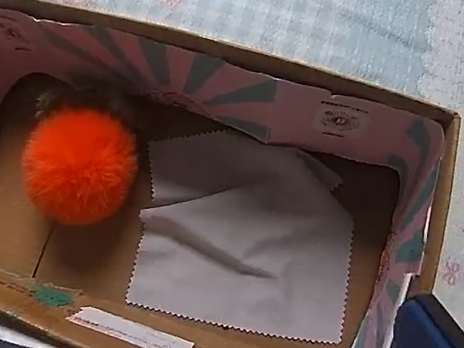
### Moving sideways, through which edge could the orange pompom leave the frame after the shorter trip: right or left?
left

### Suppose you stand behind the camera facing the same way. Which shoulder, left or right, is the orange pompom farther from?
right

